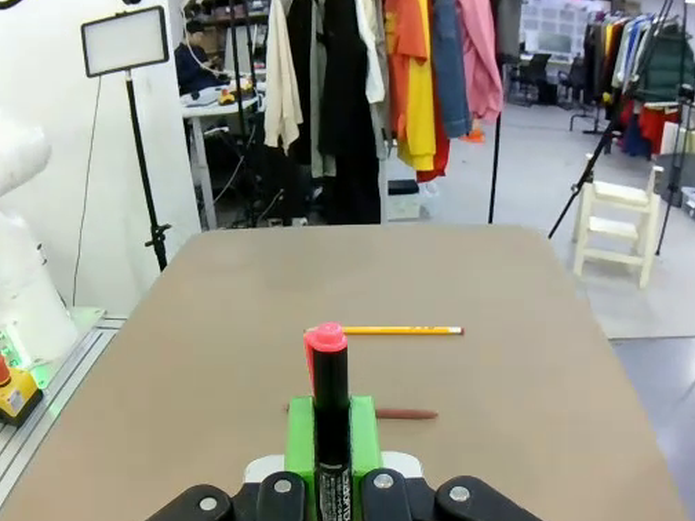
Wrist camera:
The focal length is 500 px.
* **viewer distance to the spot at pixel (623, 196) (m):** 2.29
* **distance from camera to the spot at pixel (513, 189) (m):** 3.57
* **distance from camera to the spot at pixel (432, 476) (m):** 0.38
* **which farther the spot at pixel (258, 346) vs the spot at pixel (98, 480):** spot at pixel (258, 346)
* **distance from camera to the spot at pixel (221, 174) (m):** 3.40
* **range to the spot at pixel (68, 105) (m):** 1.49
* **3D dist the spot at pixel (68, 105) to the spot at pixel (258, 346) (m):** 1.42
